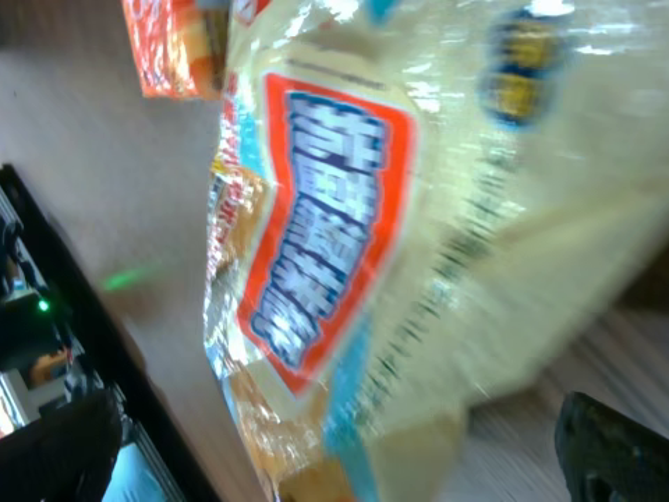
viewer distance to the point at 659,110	7.2 cm
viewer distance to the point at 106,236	34.6 cm
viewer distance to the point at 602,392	11.2 cm
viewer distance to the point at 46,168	40.7 cm
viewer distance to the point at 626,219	8.3 cm
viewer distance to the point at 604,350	10.9 cm
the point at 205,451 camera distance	34.0 cm
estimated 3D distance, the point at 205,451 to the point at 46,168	28.7 cm
